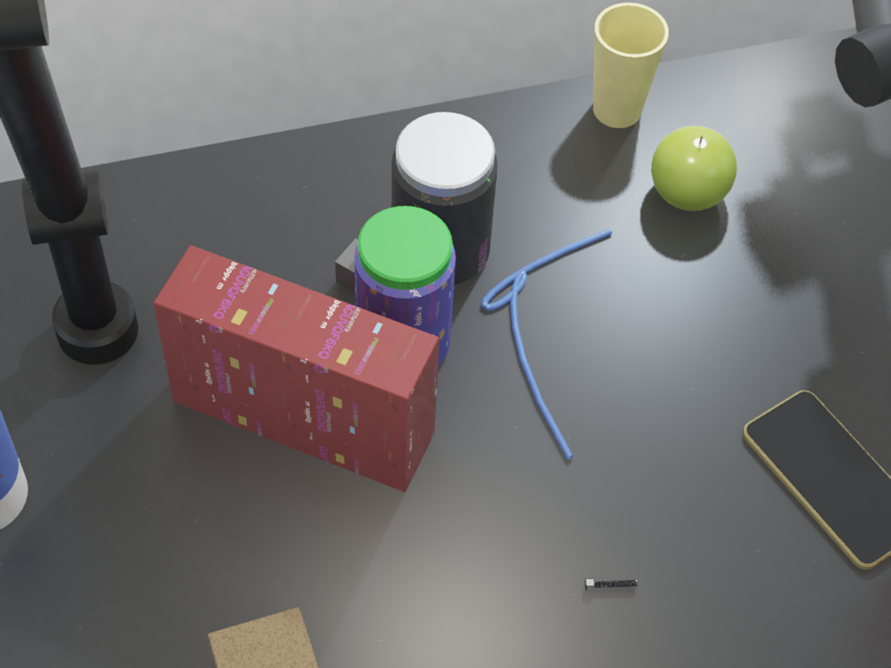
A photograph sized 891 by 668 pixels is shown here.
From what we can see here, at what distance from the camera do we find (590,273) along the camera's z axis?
1490 millimetres

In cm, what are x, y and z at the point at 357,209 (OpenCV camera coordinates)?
(-8.1, -11.5, 152.2)

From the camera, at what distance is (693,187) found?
4.865 ft

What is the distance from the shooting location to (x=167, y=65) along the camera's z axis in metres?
1.892

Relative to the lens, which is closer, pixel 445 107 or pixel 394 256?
pixel 394 256

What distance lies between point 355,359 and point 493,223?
312 mm

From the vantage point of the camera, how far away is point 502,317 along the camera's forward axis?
146.1 cm

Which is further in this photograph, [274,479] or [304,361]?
[274,479]

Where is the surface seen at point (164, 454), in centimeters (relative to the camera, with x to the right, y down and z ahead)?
(-23.4, 10.0, 137.4)

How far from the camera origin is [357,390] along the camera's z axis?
49.52 inches

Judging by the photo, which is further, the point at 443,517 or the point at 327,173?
the point at 327,173

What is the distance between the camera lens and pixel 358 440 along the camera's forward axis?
52.00 inches

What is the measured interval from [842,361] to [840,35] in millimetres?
394

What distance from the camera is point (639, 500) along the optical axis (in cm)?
136.4

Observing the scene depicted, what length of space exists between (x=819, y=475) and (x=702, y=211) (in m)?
0.290

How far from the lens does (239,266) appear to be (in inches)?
51.13

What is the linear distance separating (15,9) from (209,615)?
1.766ft
